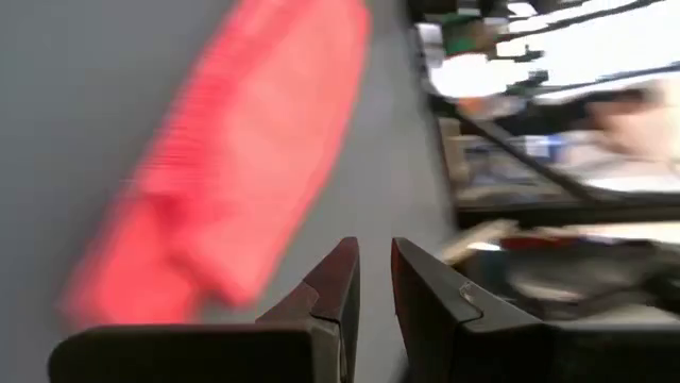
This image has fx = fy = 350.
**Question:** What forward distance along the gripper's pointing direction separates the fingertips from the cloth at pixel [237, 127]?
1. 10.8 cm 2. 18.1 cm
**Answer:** 1

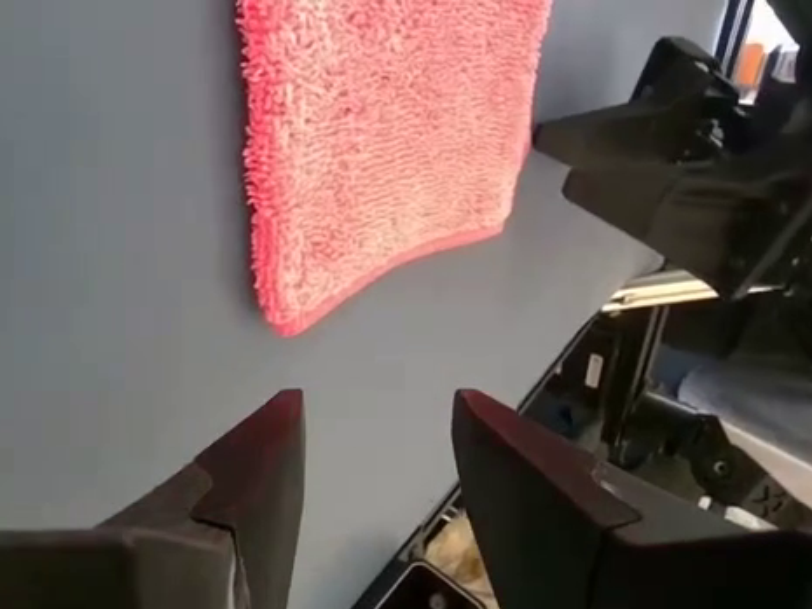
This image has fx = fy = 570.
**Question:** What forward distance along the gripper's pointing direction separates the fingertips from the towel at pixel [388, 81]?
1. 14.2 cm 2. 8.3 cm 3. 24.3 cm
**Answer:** 2

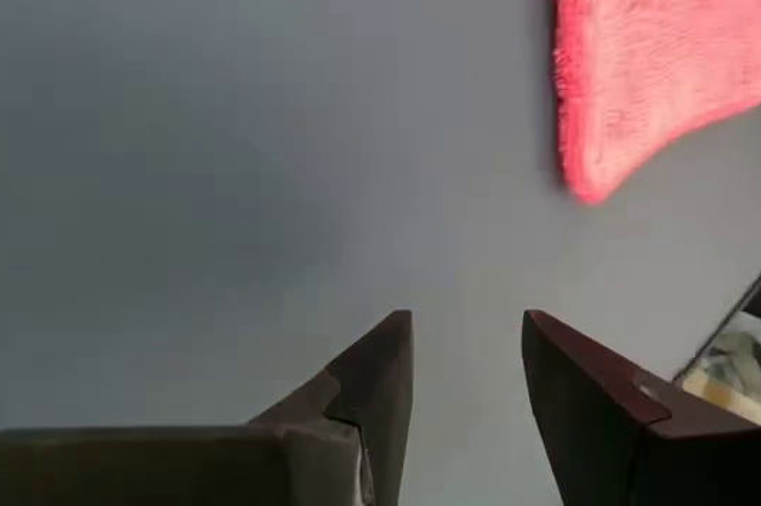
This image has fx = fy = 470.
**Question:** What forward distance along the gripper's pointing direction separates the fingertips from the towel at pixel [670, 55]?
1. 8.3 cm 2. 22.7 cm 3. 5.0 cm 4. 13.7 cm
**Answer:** 1

